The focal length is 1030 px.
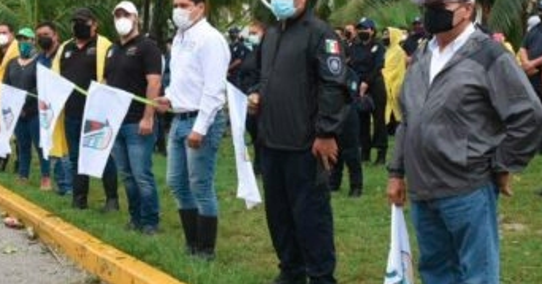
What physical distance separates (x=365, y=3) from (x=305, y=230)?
50.1 ft

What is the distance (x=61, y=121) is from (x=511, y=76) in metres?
6.05

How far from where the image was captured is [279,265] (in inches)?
255

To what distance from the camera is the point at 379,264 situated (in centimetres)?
700

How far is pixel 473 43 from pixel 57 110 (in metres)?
5.52

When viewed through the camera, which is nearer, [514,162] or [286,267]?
[514,162]

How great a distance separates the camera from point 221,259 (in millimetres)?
7389

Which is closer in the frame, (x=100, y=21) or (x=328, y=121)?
(x=328, y=121)

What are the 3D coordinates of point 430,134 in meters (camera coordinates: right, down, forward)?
(0.72, -0.04, 4.74)

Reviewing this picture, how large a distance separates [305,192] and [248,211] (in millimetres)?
3572

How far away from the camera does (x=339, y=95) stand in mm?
5751

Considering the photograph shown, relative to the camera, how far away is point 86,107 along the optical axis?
8375 mm

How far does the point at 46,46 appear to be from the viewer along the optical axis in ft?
34.8

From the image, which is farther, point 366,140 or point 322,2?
point 322,2

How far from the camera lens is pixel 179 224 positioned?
8935 millimetres

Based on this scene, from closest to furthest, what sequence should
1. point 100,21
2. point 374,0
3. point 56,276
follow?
point 56,276 → point 100,21 → point 374,0

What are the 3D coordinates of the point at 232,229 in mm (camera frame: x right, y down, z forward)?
(-325, 728, 8589)

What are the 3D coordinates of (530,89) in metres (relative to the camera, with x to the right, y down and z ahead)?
(1.14, -0.23, 4.64)

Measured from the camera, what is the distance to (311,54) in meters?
5.85

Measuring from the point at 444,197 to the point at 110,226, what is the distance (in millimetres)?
4253

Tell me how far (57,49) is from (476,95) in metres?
6.58

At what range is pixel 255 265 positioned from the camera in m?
7.14

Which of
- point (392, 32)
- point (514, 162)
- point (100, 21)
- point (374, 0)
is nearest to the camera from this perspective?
point (514, 162)
